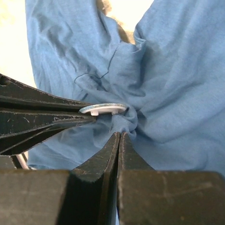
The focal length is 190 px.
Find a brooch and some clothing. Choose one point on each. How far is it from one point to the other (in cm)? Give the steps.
Brooch: pixel (104, 108), depth ≈ 16.2 cm
Clothing: pixel (195, 72), depth ≈ 16.8 cm
Gap across the image ≈ 8.7 cm
Depth gap = 16.8 - 16.2 = 0.6 cm
Total distance = √(gap across the image² + depth gap²) = √(8.7² + 0.6²) = 8.7 cm
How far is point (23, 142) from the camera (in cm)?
16.3
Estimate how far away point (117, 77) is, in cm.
18.9
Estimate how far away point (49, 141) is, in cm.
22.5
